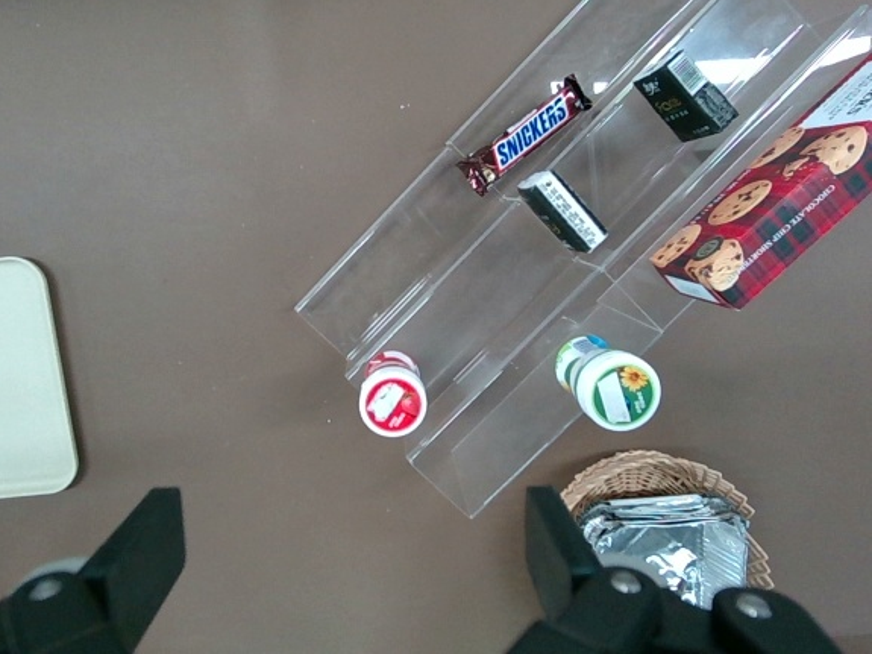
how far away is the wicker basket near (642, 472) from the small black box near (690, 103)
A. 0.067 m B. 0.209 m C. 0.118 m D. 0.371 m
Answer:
D.
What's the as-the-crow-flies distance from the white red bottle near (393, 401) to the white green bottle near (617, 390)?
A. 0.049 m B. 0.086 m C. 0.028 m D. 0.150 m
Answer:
D.
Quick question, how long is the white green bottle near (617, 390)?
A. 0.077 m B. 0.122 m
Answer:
A.
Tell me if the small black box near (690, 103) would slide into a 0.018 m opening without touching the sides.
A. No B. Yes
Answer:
A.
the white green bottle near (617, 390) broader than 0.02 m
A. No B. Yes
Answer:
B.
